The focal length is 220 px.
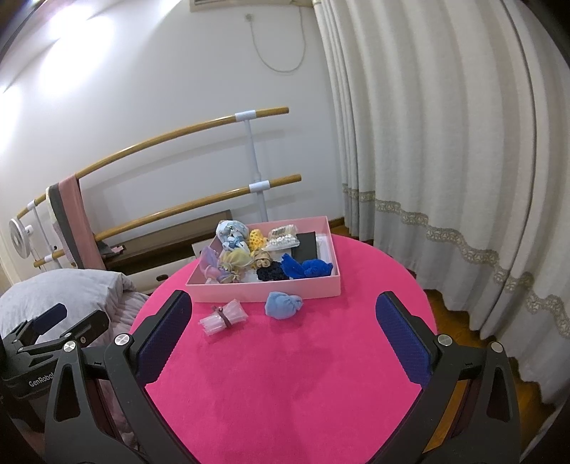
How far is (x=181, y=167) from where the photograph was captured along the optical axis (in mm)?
1441

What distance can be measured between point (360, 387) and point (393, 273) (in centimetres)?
23.9

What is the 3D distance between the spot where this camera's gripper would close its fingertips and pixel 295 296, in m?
0.221

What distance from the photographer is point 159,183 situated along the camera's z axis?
1.434 metres

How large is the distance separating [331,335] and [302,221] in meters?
0.313

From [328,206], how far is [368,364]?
1799 mm

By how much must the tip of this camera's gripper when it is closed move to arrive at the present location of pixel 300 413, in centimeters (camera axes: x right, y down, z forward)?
(1.9, 18.0, 6.6)

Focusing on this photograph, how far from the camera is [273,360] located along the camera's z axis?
27.2 cm

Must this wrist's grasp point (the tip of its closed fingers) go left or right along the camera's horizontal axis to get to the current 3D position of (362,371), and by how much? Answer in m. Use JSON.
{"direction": "right", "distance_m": 0.101}

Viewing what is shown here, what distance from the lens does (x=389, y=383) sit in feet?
0.673

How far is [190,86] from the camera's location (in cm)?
118.4

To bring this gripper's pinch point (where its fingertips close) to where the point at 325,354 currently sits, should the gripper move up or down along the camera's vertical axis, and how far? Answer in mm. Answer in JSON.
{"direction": "down", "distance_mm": 135}

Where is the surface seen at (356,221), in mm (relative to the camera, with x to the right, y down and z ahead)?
(585, -75, 1721)

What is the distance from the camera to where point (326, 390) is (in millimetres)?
219

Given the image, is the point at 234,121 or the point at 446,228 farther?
the point at 234,121

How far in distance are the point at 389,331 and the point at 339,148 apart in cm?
176.0

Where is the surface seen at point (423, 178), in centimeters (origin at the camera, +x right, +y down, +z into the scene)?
(74.8, -28.0, 99.5)

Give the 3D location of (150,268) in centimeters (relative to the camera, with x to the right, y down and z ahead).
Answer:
(-96.6, 26.9, 138.1)

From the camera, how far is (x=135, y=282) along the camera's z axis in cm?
134.6

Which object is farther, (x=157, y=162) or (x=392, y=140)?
(x=157, y=162)

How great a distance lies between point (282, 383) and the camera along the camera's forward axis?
0.237 metres

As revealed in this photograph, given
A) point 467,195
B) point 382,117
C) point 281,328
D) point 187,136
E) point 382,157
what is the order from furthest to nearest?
1. point 187,136
2. point 382,157
3. point 382,117
4. point 467,195
5. point 281,328

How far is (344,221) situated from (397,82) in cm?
143.5

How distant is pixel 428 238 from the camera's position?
99.4 centimetres

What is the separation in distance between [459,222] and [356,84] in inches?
39.68

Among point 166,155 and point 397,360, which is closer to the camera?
point 397,360

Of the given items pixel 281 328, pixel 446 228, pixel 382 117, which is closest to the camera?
pixel 281 328
